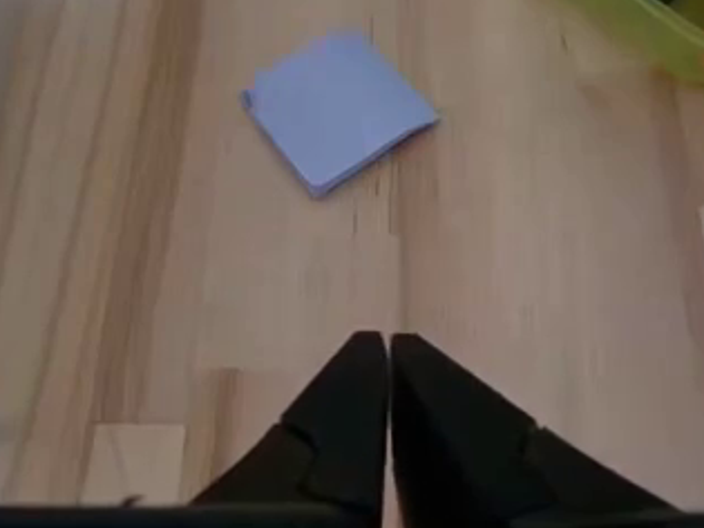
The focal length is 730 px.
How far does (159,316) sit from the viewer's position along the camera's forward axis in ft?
1.089

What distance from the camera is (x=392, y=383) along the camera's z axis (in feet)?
0.292

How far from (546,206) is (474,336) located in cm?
7.3

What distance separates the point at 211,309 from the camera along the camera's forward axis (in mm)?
331

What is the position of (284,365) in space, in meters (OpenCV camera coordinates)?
(-0.030, 0.044, 0.318)

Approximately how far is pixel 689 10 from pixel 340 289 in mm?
233

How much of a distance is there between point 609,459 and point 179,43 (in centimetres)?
30.1

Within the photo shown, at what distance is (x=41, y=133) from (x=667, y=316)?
322mm

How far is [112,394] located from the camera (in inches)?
12.54

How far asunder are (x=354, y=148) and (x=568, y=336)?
0.431 feet

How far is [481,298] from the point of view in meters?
0.324

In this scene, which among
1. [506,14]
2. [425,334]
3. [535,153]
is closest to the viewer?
[425,334]

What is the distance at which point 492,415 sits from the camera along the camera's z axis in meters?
0.078

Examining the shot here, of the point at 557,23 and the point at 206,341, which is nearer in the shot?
the point at 206,341

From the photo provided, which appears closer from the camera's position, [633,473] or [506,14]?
[633,473]

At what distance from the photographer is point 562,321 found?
0.317 metres

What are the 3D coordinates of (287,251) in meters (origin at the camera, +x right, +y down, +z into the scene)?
(-0.031, -0.006, 0.340)

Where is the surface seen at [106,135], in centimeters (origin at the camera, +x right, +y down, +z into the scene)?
(-13.0, -6.8, 37.6)

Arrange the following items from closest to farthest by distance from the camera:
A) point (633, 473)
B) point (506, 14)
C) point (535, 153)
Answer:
point (633, 473)
point (535, 153)
point (506, 14)

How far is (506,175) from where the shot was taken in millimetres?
348

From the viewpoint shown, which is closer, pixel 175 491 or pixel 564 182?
pixel 175 491

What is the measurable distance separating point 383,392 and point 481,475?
21mm

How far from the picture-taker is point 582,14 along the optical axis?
0.383 m
